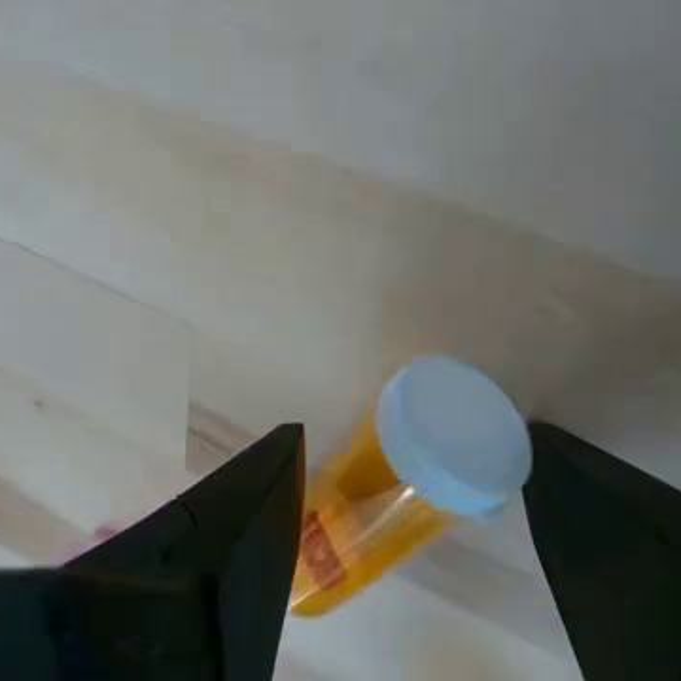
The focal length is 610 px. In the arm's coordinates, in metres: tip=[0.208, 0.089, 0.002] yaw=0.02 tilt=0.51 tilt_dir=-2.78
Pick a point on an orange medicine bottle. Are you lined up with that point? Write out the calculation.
Orange medicine bottle: pixel (381, 502)
Going straight down, the gripper lands at: (435, 427)
Error right in the image ≈ -0.005 m
Error up in the image ≈ -0.011 m
Image right, in the arm's axes = (cos(yaw), sin(yaw)) = (cos(0.02), sin(0.02)) = (1.000, 0.020)
Image up, in the arm's axes = (-sin(yaw), cos(yaw)) = (-0.020, 1.000)
Move = error right × image right + error up × image up = -0.005 × (1.000, 0.020) + (-0.011) × (-0.020, 1.000) = (-0.005, -0.011) m
Goal = tip + move = (0.208, 0.089) + (-0.005, -0.011) = (0.203, 0.078) m
Distance to move = √((-0.005)² + (-0.011)²) = 0.012 m
Lined up (within 0.02 m)? 0.012 < 0.02, so yes
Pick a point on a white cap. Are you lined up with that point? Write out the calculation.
White cap: pixel (451, 437)
Going straight down, the gripper lands at: (435, 427)
Error right in the image ≈ 0.008 m
Error up in the image ≈ 0.011 m
Image right, in the arm's axes = (cos(yaw), sin(yaw)) = (cos(0.02), sin(0.02)) = (1.000, 0.020)
Image up, in the arm's axes = (-sin(yaw), cos(yaw)) = (-0.020, 1.000)
Move = error right × image right + error up × image up = 0.008 × (1.000, 0.020) + 0.011 × (-0.020, 1.000) = (0.008, 0.011) m
Goal = tip + move = (0.208, 0.089) + (0.008, 0.011) = (0.216, 0.100) m
Distance to move = √(0.008² + 0.011²) = 0.014 m
Lined up (within 0.02 m)? 0.014 < 0.02, so yes
